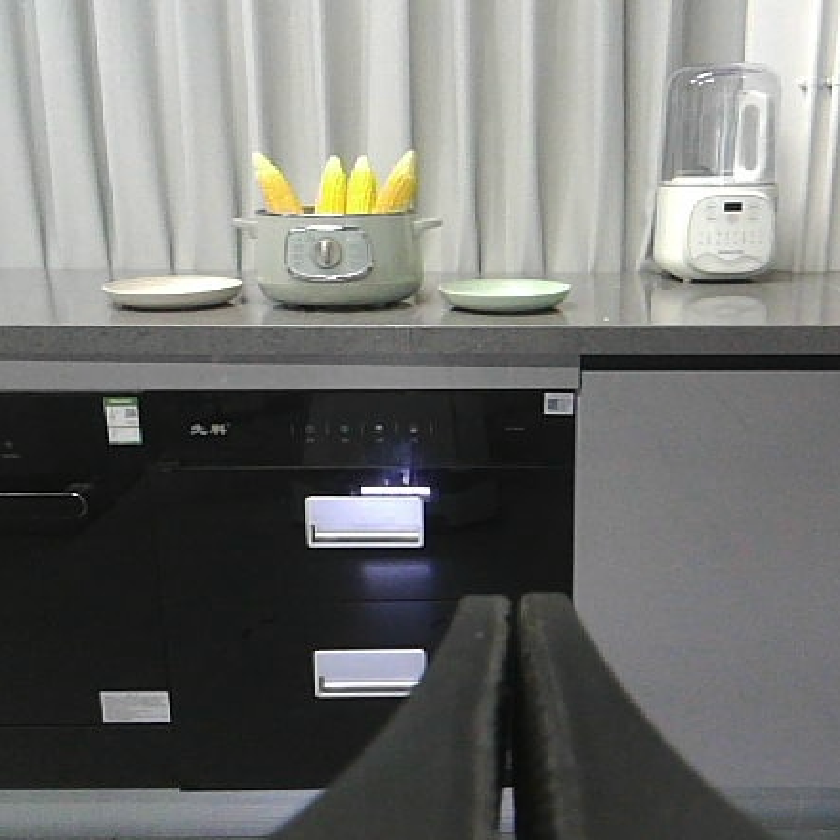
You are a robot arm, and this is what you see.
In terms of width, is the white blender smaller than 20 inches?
Yes.

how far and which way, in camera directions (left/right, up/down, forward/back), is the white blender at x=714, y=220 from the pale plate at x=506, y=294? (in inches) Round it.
Right: 14 inches, up: 7 inches, forward: 12 inches.

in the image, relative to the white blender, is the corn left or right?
Left.

